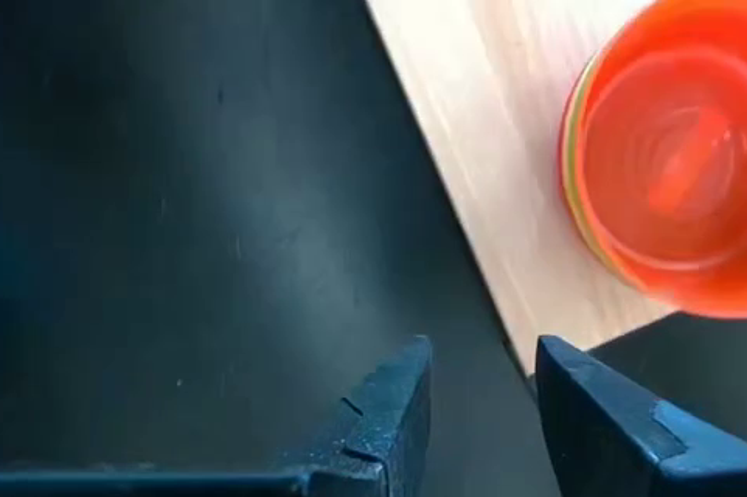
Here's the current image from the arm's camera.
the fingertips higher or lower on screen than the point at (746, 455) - Higher
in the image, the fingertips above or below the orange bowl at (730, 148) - Below
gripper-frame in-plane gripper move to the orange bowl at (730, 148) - Right by 11.5 centimeters and up by 3.2 centimeters
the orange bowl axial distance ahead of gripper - 13.4 centimeters
